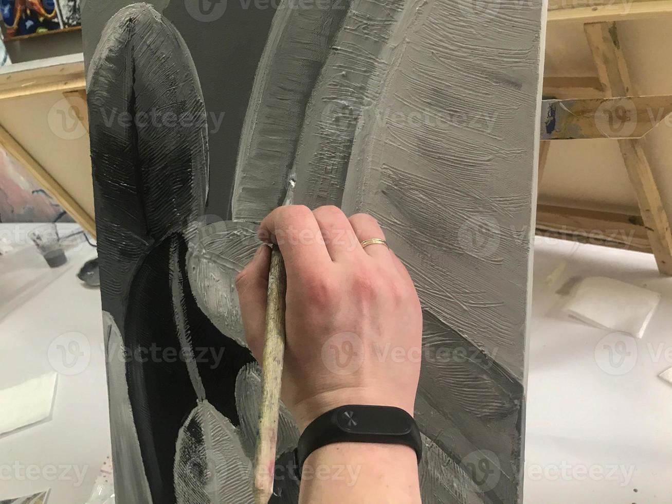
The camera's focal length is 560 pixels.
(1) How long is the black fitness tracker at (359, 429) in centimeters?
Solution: ~6.0 centimetres
